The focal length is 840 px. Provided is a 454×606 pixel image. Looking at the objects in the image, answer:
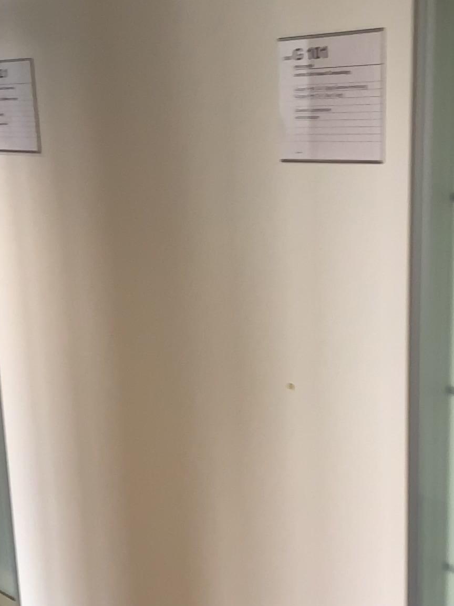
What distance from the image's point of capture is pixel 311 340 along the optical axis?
1562 millimetres

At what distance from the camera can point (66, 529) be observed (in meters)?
2.24

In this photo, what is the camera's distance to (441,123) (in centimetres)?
132

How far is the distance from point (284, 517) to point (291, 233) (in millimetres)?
579

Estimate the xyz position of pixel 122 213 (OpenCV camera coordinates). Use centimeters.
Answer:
(-23, -20, 185)

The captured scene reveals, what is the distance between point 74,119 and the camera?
188 cm

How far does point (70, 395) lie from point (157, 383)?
33cm

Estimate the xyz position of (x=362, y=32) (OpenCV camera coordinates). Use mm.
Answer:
(220, -440, 1353)

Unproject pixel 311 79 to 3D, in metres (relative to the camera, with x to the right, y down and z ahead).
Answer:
(0.15, -0.39, 1.44)

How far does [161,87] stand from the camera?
169 centimetres

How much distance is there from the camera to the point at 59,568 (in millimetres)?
2309

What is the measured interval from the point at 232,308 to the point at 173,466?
440mm

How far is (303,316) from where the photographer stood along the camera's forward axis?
61.6 inches

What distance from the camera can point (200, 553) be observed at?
1900 millimetres

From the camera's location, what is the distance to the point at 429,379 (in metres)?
1.44
